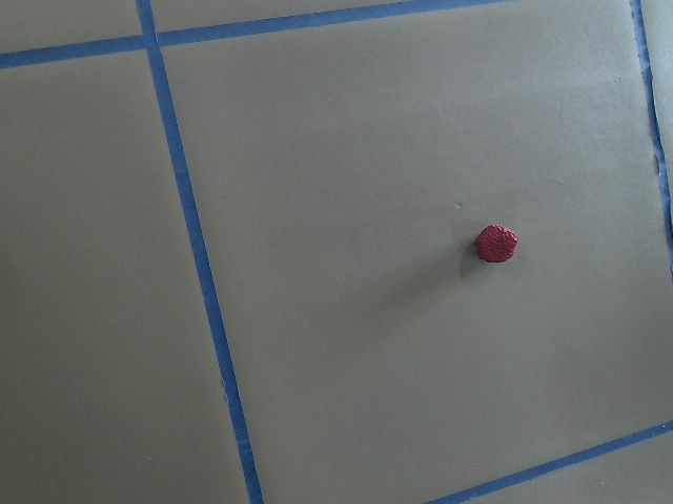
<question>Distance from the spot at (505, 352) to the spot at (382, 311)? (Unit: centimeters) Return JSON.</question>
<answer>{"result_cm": 11.2}</answer>
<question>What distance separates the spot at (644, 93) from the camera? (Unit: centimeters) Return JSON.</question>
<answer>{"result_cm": 42.4}</answer>
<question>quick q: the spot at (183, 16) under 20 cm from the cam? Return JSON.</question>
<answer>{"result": false}</answer>
